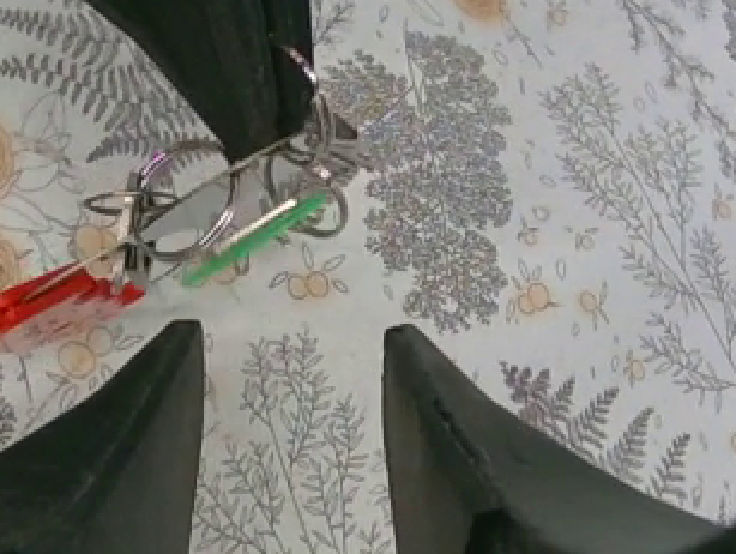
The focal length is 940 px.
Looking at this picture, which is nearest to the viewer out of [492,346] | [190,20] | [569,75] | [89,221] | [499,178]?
[190,20]

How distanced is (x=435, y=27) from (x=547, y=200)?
0.289 ft

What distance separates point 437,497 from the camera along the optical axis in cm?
9.4

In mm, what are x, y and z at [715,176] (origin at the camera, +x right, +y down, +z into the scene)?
(160, -47, 445)

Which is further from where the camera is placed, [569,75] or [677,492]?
[569,75]

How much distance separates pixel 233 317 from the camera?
0.327 metres

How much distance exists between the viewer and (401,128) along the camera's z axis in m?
0.379

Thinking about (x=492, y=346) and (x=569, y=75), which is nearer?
(x=492, y=346)

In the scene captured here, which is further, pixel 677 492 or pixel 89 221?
pixel 677 492

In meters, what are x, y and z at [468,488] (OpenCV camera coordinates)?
(0.009, 0.019, 0.086)

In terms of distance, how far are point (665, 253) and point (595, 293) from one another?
4.5 cm

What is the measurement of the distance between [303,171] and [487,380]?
0.720 feet

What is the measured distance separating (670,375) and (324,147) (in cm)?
28.3

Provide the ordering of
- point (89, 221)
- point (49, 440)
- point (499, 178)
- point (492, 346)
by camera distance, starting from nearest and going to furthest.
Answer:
point (49, 440) < point (89, 221) < point (492, 346) < point (499, 178)

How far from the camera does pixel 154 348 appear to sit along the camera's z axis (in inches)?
5.21

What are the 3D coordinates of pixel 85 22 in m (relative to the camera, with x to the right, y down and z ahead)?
(-0.104, -0.093, 0.334)

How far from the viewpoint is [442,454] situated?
0.310 ft

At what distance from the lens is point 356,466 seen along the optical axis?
0.330m

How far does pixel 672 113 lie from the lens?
44.6 centimetres

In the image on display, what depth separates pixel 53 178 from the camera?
1.028 feet

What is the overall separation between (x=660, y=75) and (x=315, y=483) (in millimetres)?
261

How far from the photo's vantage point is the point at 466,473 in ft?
0.293

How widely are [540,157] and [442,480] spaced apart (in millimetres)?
329
